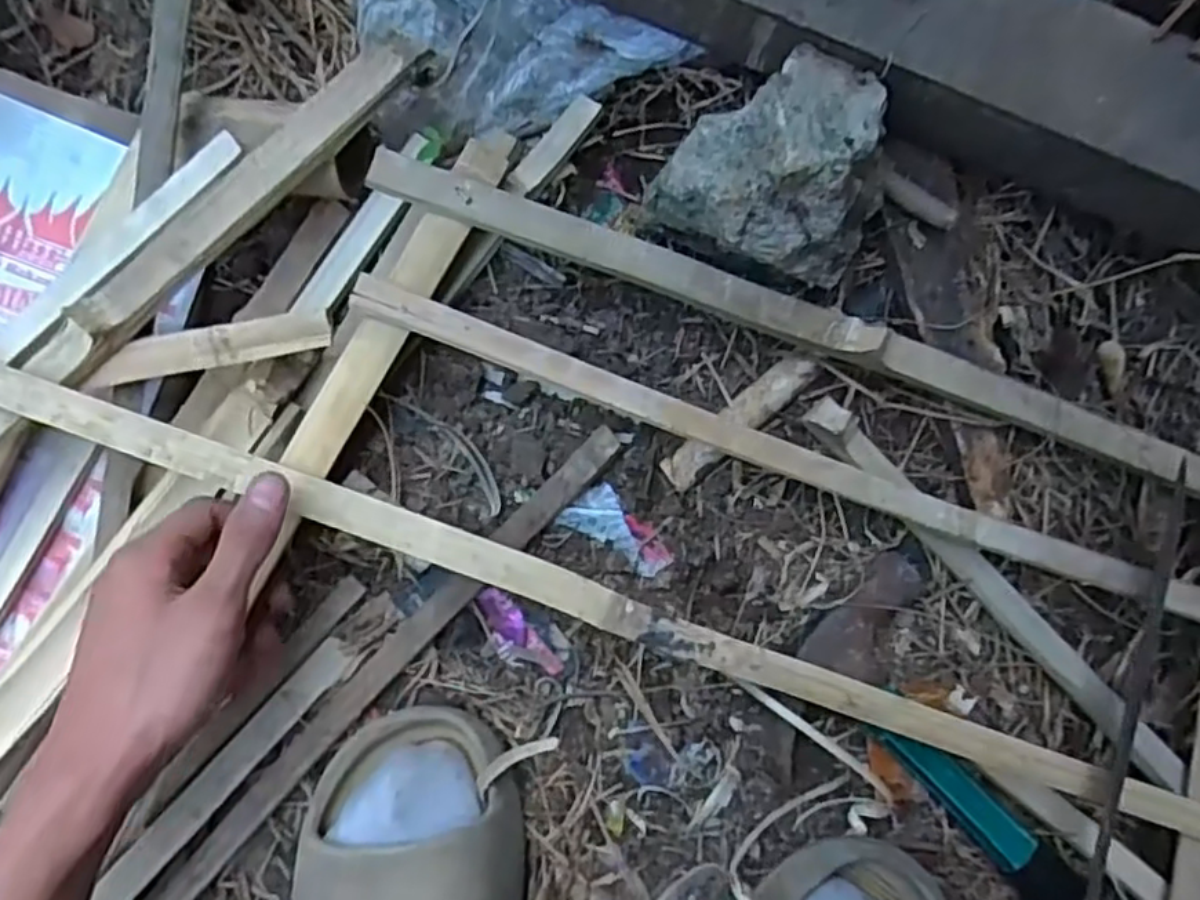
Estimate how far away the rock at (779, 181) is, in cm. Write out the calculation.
Edges: (813, 47), (708, 255)
Real size ≈ 11.4 cm
Size in pixels = √((813 − 708)² + (255 − 47)²) = 233 px
Focal length ≈ 840 px
Distance = focal length × real size / size in pixels = 840 × 11.4 / 233 = 41.1 cm
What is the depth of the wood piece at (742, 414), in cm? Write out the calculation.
Edges: (667, 480), (811, 358)
Real size ≈ 10.2 cm
Size in pixels = √((811 − 667)² + (480 − 358)²) = 189 px
Distance = focal length × real size / size in pixels = 840 × 10.2 / 189 = 45.3 cm
